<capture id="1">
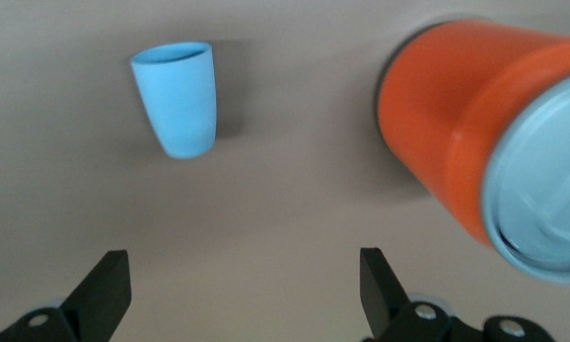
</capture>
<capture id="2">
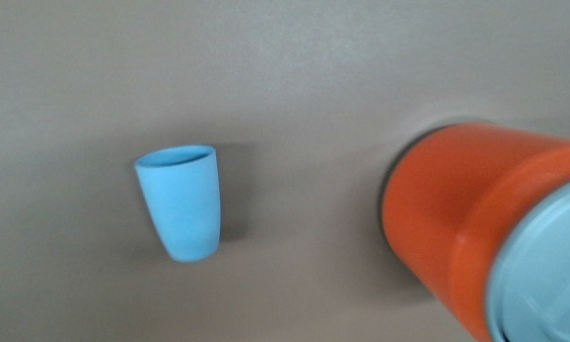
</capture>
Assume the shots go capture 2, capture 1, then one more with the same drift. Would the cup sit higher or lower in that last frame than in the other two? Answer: higher
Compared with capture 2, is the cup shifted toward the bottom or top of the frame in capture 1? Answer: top
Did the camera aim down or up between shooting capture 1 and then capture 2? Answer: up
